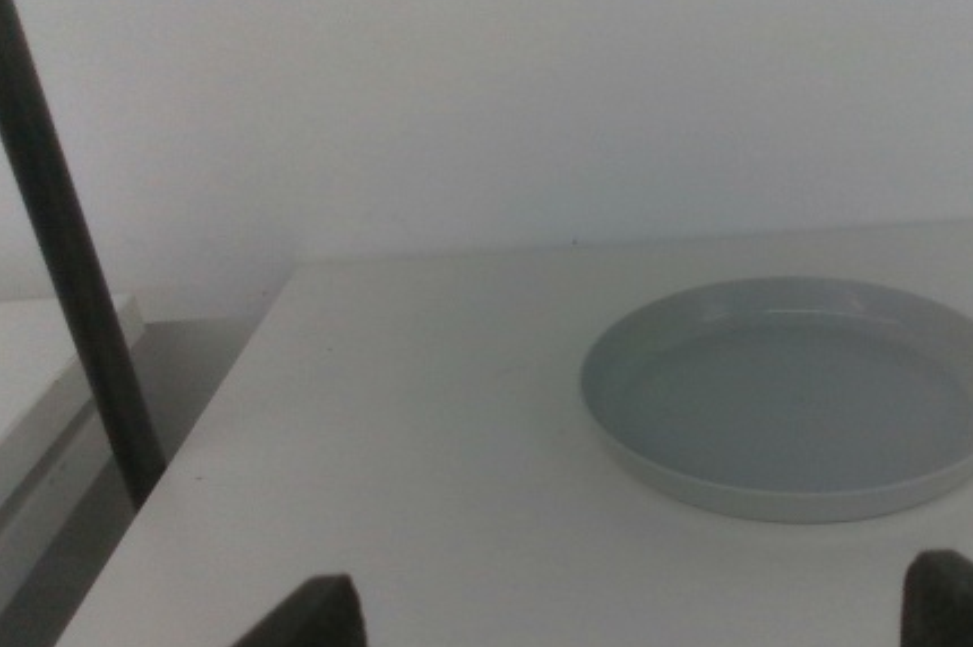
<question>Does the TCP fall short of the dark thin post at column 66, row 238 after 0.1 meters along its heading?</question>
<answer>yes</answer>
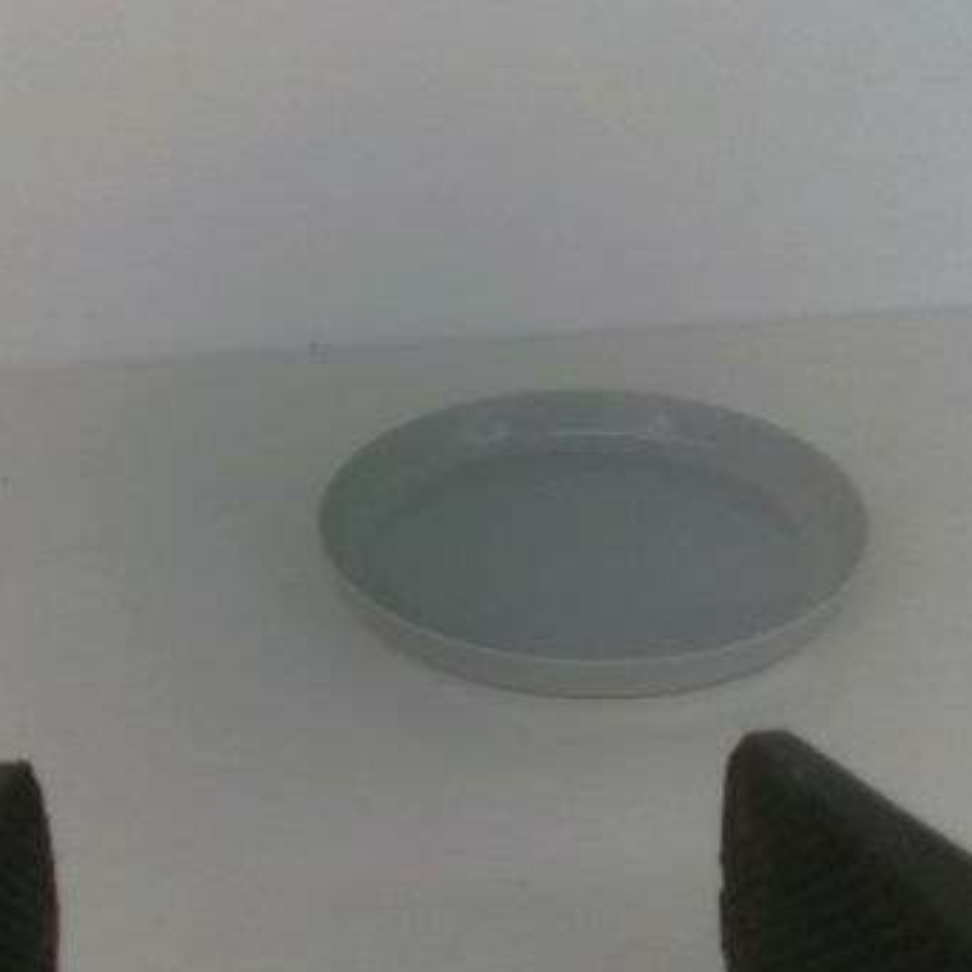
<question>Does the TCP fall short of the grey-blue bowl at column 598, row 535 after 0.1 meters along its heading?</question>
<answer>yes</answer>
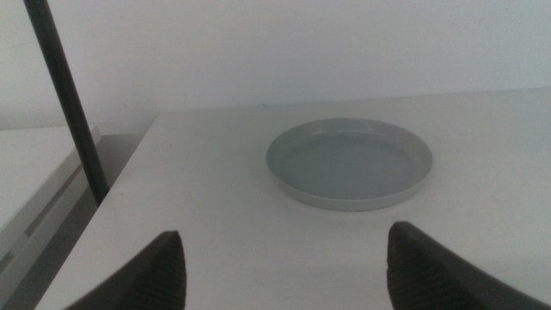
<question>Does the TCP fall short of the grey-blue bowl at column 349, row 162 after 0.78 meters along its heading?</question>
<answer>no</answer>
